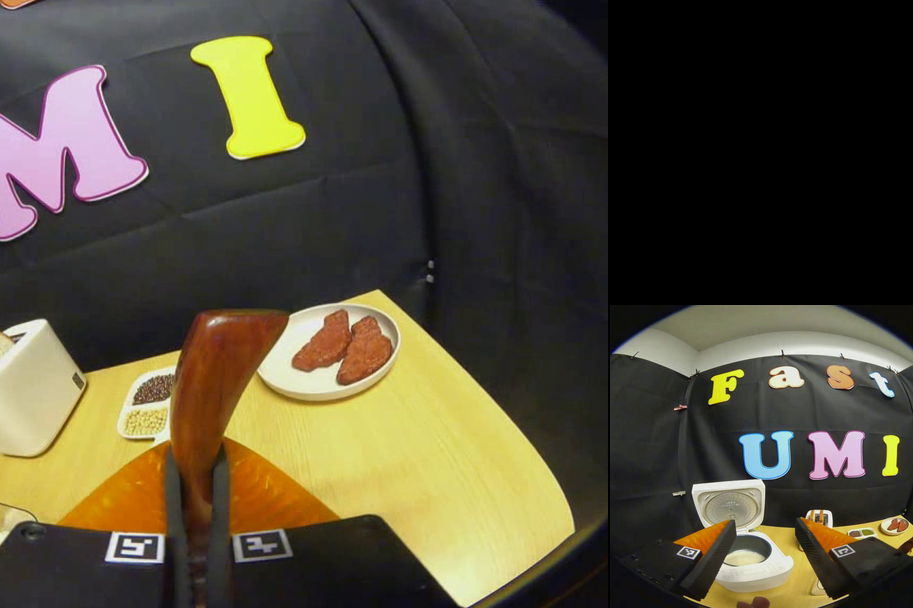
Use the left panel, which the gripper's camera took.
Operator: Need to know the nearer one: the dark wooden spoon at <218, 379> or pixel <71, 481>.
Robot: I'd say the dark wooden spoon at <218, 379>.
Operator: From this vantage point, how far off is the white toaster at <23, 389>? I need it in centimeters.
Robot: It's about 33.6 cm away.
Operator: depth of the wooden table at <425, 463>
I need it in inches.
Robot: The depth is 10.9 in.
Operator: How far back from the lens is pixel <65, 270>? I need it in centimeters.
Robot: The depth is 53.5 cm.
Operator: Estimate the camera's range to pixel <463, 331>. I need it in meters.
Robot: 0.791 m or so.
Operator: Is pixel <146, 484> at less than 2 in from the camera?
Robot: no
